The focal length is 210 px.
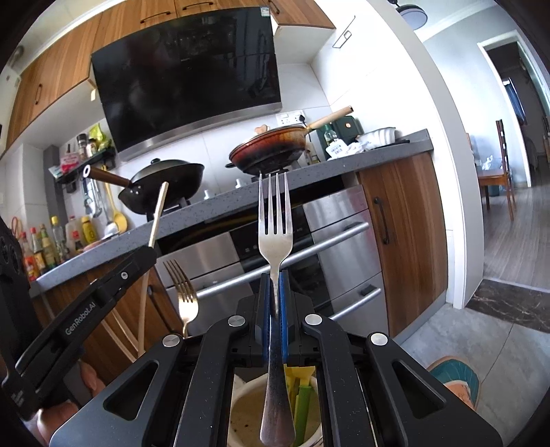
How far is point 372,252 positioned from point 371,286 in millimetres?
110

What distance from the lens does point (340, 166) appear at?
517 mm

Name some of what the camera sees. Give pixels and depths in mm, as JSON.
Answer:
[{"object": "gold fork", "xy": [186, 299], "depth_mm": 171}, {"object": "silver fork", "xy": [275, 246], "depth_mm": 146}]

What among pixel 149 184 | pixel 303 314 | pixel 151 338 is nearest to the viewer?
pixel 303 314

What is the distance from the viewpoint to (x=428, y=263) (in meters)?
0.684

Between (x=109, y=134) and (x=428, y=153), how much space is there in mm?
1487

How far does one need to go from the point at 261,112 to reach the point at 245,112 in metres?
0.085

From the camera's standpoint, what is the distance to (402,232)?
24.51 inches

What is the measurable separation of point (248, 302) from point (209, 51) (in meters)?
1.069

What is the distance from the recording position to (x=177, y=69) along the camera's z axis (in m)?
0.688

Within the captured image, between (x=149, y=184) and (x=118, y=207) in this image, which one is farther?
(x=118, y=207)

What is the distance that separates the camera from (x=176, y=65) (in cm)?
67.2

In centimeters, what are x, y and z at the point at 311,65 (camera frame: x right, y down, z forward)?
(23.9, -106.0, 108.1)

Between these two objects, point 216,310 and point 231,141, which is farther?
point 231,141

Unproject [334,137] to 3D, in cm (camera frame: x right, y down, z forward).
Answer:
(27.5, -41.1, 88.6)

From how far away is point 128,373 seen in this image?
1.73 inches

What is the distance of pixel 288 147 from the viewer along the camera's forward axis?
0.704m

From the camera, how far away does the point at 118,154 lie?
31.35 inches
